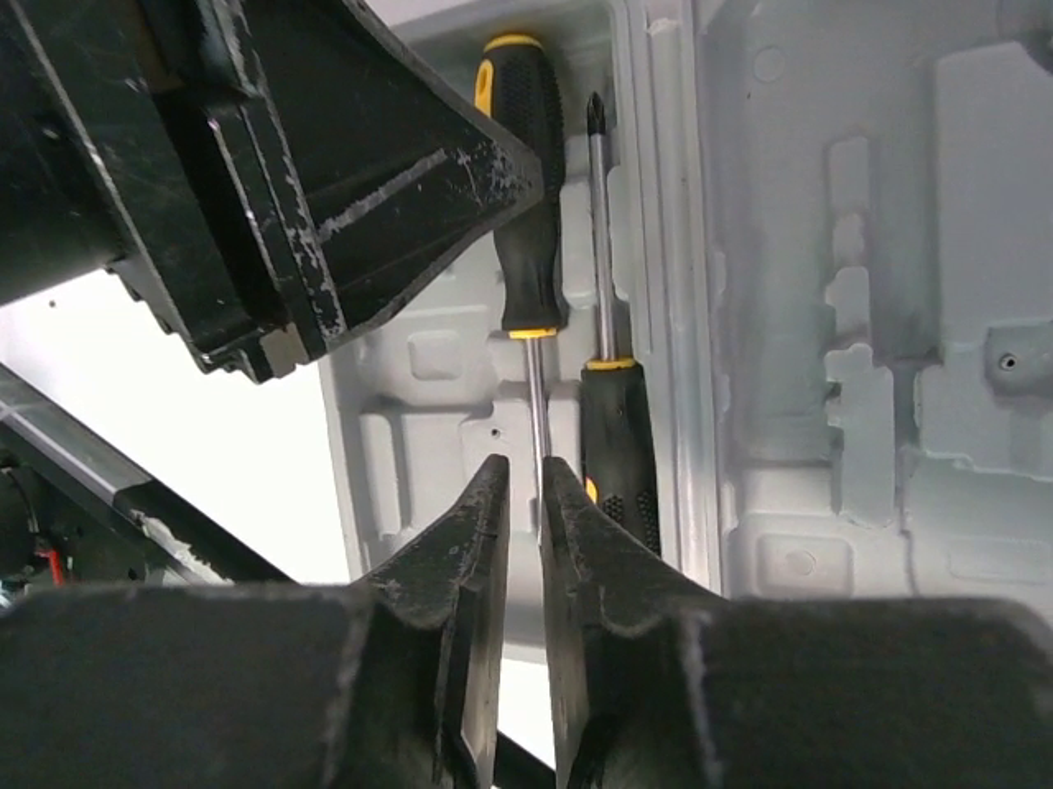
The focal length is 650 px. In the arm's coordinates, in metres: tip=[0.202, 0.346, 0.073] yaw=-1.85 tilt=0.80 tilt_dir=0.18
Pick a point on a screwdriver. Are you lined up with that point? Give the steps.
Screwdriver: pixel (616, 415)
Going straight down, the gripper lands at: (585, 425)
Offset right in the picture ≈ 0.009 m
Offset up in the picture ≈ 0.005 m
Picture right, in the arm's axes = (cos(yaw), sin(yaw)) = (cos(-1.85), sin(-1.85)) = (-0.276, -0.961)
Picture up, in the arm's axes = (-sin(yaw), cos(yaw)) = (0.961, -0.276)
Move = offset right × picture right + offset up × picture up = 0.009 × (-0.276, -0.961) + 0.005 × (0.961, -0.276) = (0.002, -0.010) m
Goal = tip + move = (0.202, 0.346) + (0.002, -0.010) = (0.204, 0.336) m
Distance to move = √(0.002² + (-0.010)²) = 0.010 m
Lined up (within 0.02 m)? 0.010 < 0.02, so yes
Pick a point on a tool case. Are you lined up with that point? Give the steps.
Tool case: pixel (831, 179)
Going straight down, the gripper lands at: (585, 425)
Offset right in the picture ≈ 0.061 m
Offset up in the picture ≈ 0.070 m
Picture right, in the arm's axes = (cos(yaw), sin(yaw)) = (cos(-1.85), sin(-1.85)) = (-0.276, -0.961)
Picture up, in the arm's axes = (-sin(yaw), cos(yaw)) = (0.961, -0.276)
Move = offset right × picture right + offset up × picture up = 0.061 × (-0.276, -0.961) + 0.070 × (0.961, -0.276) = (0.050, -0.078) m
Goal = tip + move = (0.202, 0.346) + (0.050, -0.078) = (0.252, 0.268) m
Distance to move = √(0.050² + (-0.078)²) = 0.093 m
Lined up (within 0.02 m)? 0.093 ≥ 0.02, so no
